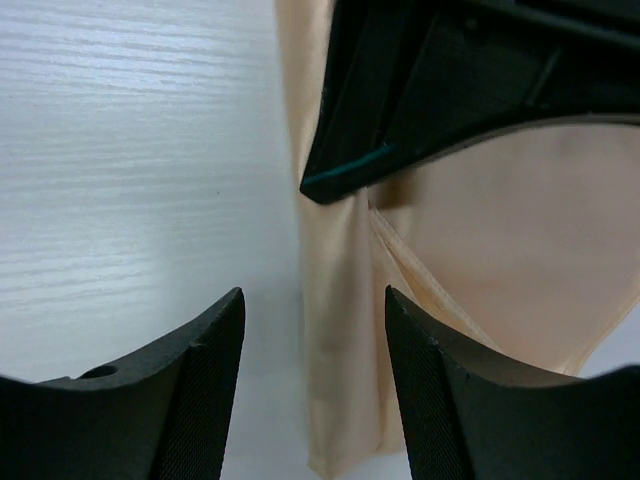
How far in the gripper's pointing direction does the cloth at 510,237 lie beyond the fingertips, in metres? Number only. 0.052
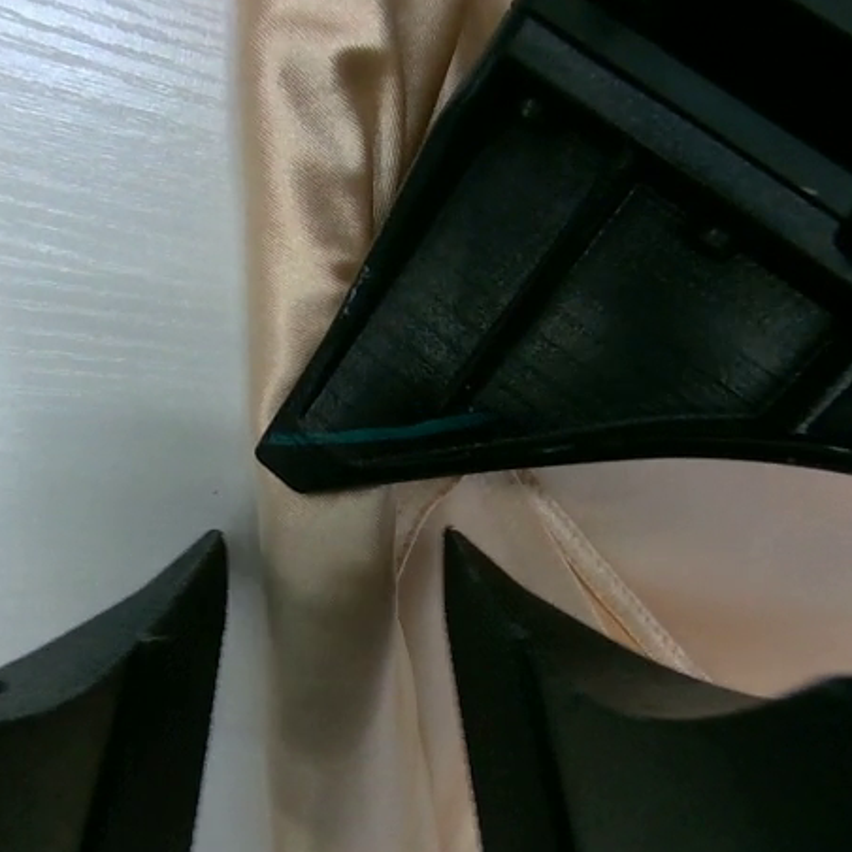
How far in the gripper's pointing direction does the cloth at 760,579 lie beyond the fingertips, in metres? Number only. 0.020
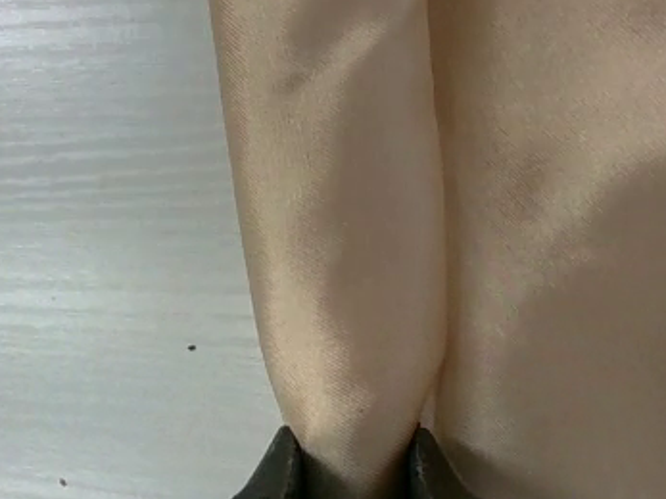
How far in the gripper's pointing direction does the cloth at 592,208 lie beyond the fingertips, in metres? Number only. 0.023
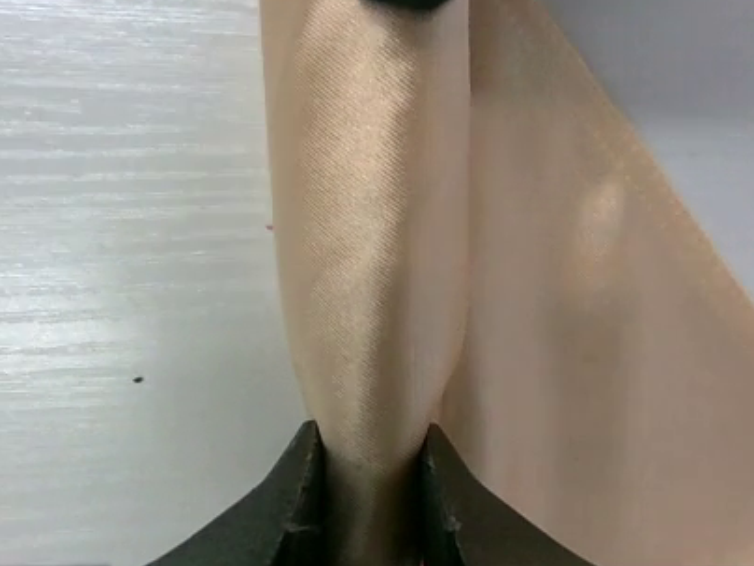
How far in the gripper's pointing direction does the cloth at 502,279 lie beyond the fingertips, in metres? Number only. 0.030
